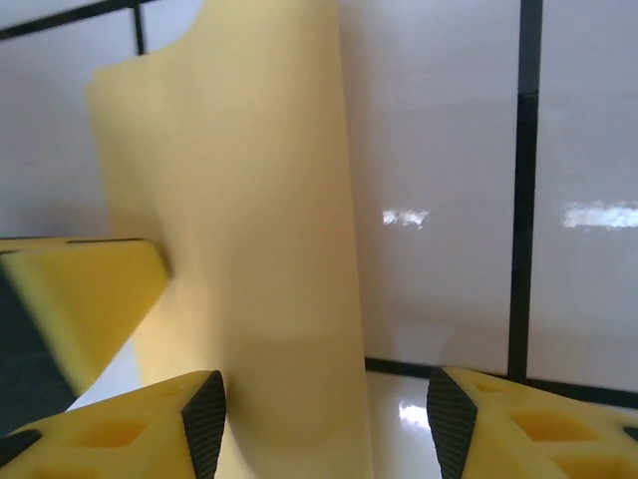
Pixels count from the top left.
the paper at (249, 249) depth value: 103 mm
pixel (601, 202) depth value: 78 mm
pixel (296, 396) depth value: 104 mm
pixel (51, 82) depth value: 128 mm
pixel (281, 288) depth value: 100 mm
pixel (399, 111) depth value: 89 mm
